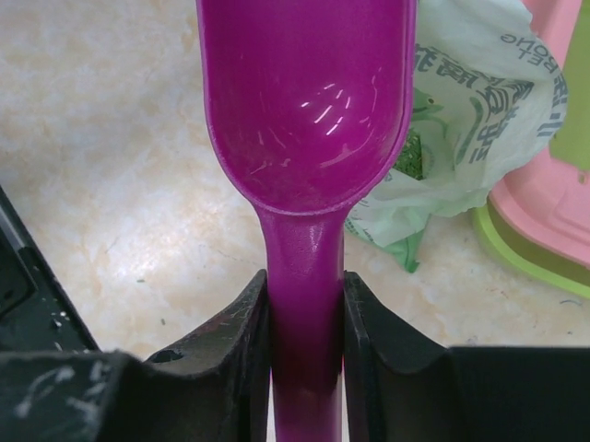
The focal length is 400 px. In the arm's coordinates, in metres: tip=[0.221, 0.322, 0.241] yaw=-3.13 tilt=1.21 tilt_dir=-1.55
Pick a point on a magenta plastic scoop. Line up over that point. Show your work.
Magenta plastic scoop: pixel (307, 60)
Going straight down, the gripper lands at: (312, 278)
Gap right in the image: about 0.000 m
Gap up in the image: about 0.050 m
Image right, in the arm's axes = (cos(yaw), sin(yaw)) = (cos(-3.13), sin(-3.13)) = (-1.000, -0.012)
Image up, in the arm's axes = (-sin(yaw), cos(yaw)) = (0.012, -1.000)
Move = gap right * image right + gap up * image up = 0.000 * (-1.000, -0.012) + 0.050 * (0.012, -1.000) = (0.001, -0.050) m
New position = tip + move = (0.221, 0.322) + (0.001, -0.050) = (0.222, 0.272) m
Length of the move = sqrt(0.001^2 + (-0.050)^2) = 0.050 m
Lined up before the move (within 0.02 m)? 0.050 >= 0.02, so no
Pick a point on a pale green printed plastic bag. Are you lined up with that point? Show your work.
Pale green printed plastic bag: pixel (489, 100)
Going straight down, the gripper lands at: (312, 278)
Gap right in the image: about 0.117 m
Gap up in the image: about 0.139 m
Image right, in the arm's axes = (cos(yaw), sin(yaw)) = (cos(-3.13), sin(-3.13)) = (-1.000, -0.012)
Image up, in the arm's axes = (-sin(yaw), cos(yaw)) = (0.012, -1.000)
Move = gap right * image right + gap up * image up = 0.117 * (-1.000, -0.012) + 0.139 * (0.012, -1.000) = (-0.115, -0.140) m
New position = tip + move = (0.221, 0.322) + (-0.115, -0.140) = (0.106, 0.182) m
Length of the move = sqrt((-0.115)^2 + (-0.140)^2) = 0.181 m
Lined up (within 0.02 m)? 0.181 >= 0.02, so no
